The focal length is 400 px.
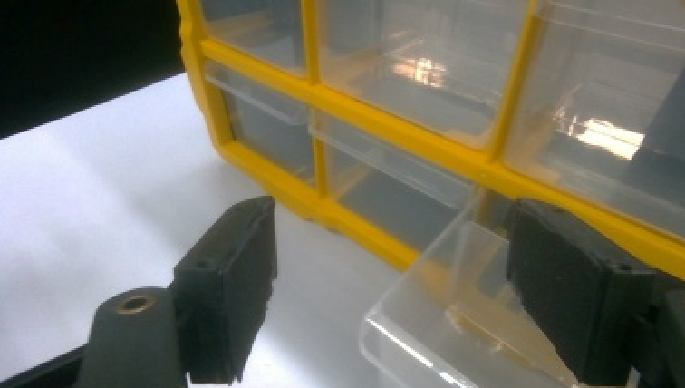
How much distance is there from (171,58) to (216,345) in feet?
1.728

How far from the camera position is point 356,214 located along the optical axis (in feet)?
0.968

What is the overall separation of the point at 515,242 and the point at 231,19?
10.01 inches

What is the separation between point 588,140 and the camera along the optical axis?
0.155m

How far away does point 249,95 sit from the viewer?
0.290 metres

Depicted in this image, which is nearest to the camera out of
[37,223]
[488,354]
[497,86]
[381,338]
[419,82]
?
[381,338]

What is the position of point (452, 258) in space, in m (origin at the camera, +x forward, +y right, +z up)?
(0.196, 0.055, -0.032)

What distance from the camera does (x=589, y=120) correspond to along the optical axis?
0.497 feet

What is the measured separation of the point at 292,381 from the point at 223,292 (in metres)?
0.187

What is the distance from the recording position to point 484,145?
18.8 centimetres

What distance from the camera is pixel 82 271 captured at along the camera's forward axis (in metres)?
0.294

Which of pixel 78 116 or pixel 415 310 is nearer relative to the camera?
pixel 415 310

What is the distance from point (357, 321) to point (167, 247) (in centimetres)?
16.0

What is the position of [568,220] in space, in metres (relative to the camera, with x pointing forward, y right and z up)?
(0.085, 0.050, -0.006)

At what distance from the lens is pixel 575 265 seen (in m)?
0.074

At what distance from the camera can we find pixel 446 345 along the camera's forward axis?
24.3 cm

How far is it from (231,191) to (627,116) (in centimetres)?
29.7

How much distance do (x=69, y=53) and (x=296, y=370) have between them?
1.411 ft

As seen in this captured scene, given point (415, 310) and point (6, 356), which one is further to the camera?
point (6, 356)

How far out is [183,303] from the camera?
6.9 cm

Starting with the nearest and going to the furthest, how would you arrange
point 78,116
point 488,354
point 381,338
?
point 381,338 → point 488,354 → point 78,116

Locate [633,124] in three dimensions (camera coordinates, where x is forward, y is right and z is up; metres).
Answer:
(0.141, 0.108, 0.026)
